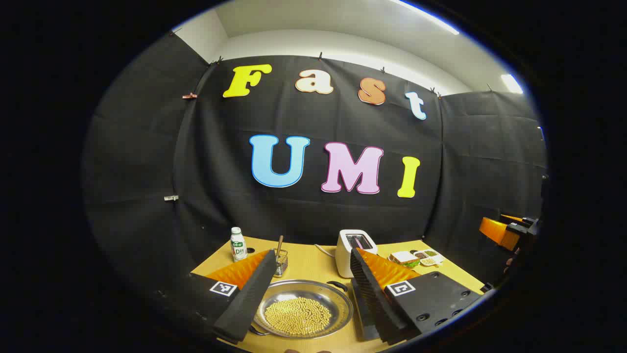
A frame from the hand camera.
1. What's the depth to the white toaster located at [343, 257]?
51.7 cm
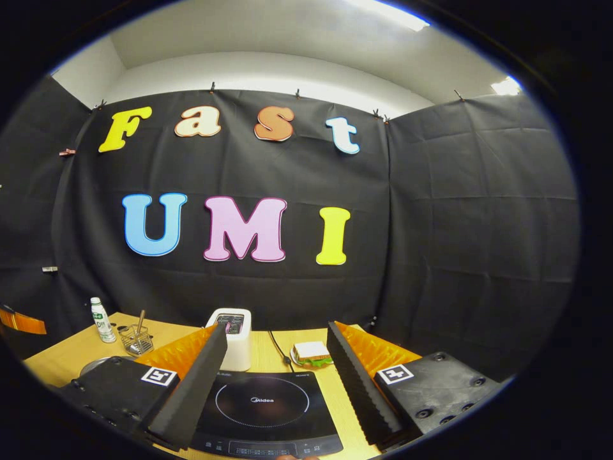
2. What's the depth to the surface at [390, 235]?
110.5 cm
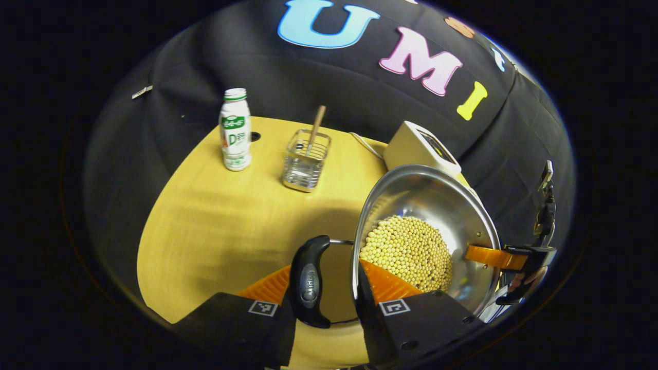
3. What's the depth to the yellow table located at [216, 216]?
24.1 cm
